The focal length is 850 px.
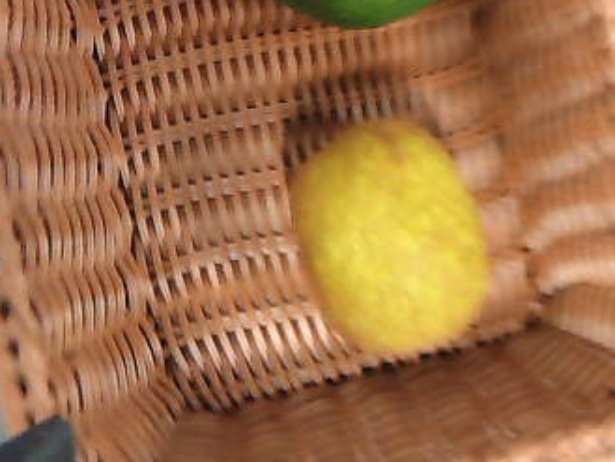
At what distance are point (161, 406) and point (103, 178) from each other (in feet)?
0.247

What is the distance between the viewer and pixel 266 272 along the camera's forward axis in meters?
0.285

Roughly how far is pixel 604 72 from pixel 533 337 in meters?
0.093

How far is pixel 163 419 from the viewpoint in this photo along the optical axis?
276 millimetres

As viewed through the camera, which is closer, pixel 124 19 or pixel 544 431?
pixel 544 431

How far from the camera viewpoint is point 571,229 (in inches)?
10.41

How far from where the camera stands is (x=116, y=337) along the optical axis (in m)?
0.270

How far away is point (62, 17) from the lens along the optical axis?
280 mm

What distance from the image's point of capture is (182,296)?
0.931 feet

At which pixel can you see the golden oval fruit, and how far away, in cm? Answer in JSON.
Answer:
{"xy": [389, 238], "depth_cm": 23.8}

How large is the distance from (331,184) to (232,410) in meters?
0.091

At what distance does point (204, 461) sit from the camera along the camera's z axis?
259 mm

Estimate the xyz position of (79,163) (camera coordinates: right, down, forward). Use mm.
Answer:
(-70, -21, 270)

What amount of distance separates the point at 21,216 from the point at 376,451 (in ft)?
0.390

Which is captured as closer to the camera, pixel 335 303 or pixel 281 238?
pixel 335 303

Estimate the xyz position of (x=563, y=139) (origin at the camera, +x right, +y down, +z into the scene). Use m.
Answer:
(0.080, -0.029, 0.260)

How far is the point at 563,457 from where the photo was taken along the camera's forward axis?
0.231 metres
